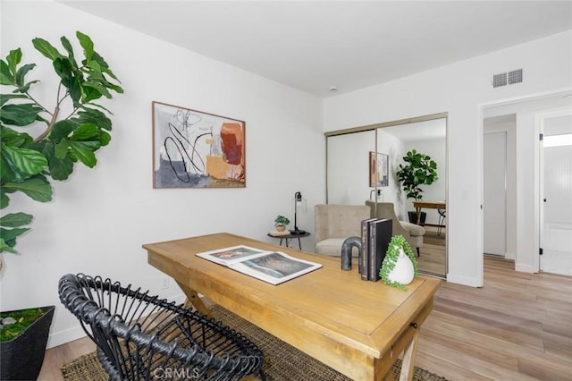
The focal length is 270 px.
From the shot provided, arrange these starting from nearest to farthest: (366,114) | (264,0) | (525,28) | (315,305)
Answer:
(315,305) → (264,0) → (525,28) → (366,114)

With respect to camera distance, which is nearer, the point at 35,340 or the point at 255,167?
the point at 35,340

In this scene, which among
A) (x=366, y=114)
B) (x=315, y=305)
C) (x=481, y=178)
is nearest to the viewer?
(x=315, y=305)

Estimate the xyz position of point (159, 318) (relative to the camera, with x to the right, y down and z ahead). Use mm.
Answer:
(-1143, 1159, 2449)

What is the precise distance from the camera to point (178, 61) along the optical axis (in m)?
2.70

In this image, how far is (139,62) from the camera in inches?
96.2

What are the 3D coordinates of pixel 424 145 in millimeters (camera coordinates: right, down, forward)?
(1766, -577, 3465)

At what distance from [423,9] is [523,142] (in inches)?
109

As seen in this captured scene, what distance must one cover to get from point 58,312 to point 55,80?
5.69 ft

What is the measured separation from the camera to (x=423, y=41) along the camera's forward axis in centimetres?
268

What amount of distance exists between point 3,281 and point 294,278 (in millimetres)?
2012

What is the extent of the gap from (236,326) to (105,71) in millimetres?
2078

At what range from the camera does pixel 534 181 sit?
3.63m

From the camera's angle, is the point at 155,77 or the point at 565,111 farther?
the point at 565,111

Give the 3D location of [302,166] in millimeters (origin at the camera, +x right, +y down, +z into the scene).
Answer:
(246, -353, 4035)

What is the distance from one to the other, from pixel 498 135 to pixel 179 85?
4.75 meters

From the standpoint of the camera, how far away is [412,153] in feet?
11.7

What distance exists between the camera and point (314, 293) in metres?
1.05

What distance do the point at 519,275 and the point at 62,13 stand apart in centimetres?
550

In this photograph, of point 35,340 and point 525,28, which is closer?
point 35,340

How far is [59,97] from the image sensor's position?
202 centimetres

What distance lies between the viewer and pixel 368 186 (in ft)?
12.8

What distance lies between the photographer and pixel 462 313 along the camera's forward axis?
2.47 metres
